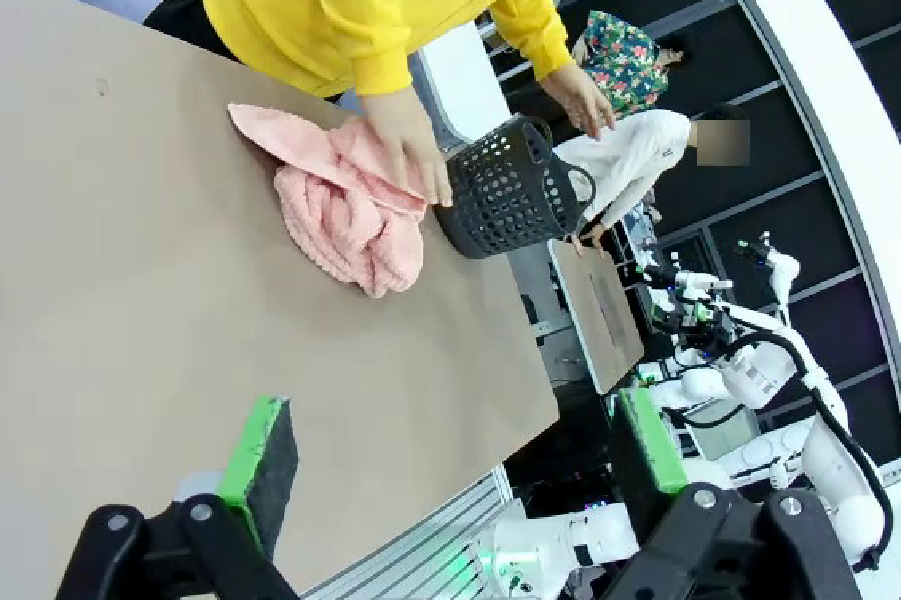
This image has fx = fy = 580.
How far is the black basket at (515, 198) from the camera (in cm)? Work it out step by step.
Physical span ≈ 20.6 cm
Edge pixels: (477, 141), (541, 241)
Span in the image = √((541 − 477)² + (241 − 141)²) = 119 px
Distance = focal length × physical span ÷ span in the image = 580 × 20.6 ÷ 119 = 100.4 cm
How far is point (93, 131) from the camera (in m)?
0.439
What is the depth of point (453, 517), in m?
0.945
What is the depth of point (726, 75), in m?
4.419
